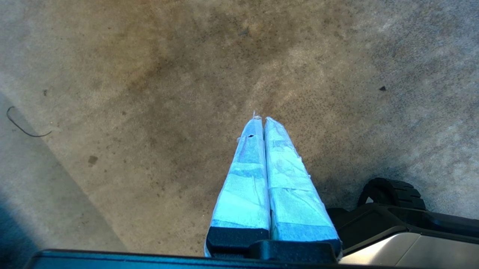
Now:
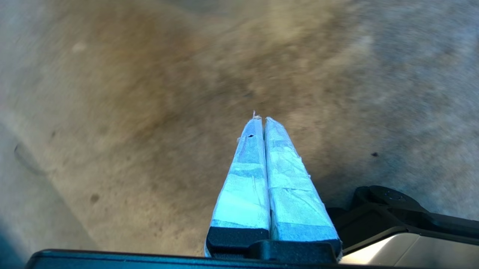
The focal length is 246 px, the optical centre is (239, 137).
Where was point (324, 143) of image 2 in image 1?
[327, 80]
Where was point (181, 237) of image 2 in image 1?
[185, 196]
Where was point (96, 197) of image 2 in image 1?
[94, 158]
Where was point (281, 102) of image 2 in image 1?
[278, 39]
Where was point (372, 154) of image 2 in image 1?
[379, 89]
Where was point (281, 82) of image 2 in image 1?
[277, 16]
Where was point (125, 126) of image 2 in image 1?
[118, 77]
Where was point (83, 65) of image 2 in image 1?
[69, 15]
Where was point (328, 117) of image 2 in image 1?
[330, 52]
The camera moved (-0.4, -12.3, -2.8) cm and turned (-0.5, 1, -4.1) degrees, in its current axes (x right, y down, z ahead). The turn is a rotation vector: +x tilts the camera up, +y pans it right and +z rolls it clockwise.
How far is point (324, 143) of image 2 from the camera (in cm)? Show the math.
In image 1: (327, 80)
Lens distortion: small
With the camera's turn undone = (327, 80) rotated by (0.5, -1, 4.1) degrees = (326, 84)
Shift in y = 84 - 143 = -59 px
Pixels from centre = 84 - 137 = -53 px
Depth = (focal length * move down - pixels from centre * move ahead) / shift = (246 * (-12.3) - (-53) * (-2.8)) / (-59) = (-3025.8 - 148.4) / (-59) = -3174.2 / (-59) = 53.8 cm
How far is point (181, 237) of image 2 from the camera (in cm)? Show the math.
In image 1: (185, 196)
Lens distortion: small
With the camera's turn undone = (185, 196) rotated by (0.5, -1, 4.1) degrees = (177, 190)
Shift in y = 190 - 237 = -47 px
Pixels from centre = 190 - 137 = 53 px
Depth = (focal length * move down - pixels from centre * move ahead) / shift = (246 * (-12.3) - 53 * (-2.8)) / (-47) = (-3025.8 - (-148.4)) / (-47) = -2877.4 / (-47) = 61.2 cm
